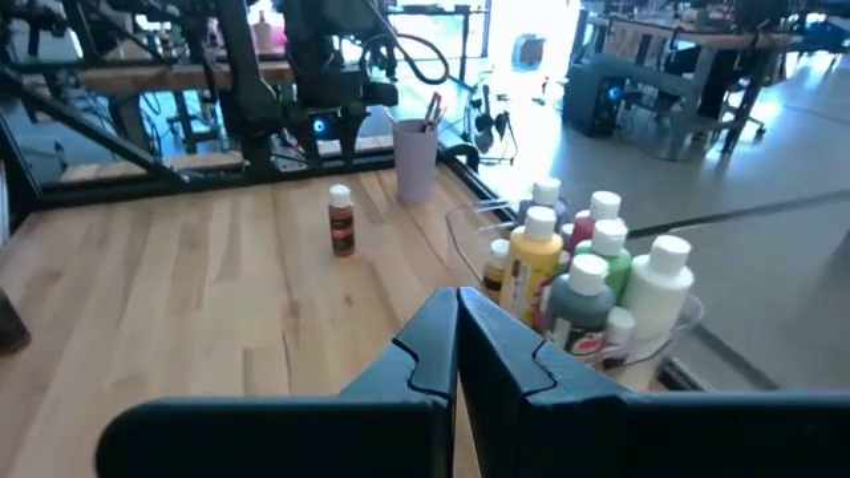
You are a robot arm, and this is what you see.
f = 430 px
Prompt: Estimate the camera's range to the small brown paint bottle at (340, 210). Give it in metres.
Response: 0.572 metres

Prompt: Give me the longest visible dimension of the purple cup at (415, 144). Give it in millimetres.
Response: 141 millimetres

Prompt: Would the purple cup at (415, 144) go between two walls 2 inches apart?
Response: no

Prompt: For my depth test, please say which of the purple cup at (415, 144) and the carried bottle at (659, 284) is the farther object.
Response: the purple cup

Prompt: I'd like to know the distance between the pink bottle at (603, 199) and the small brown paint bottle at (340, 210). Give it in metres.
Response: 0.323 metres

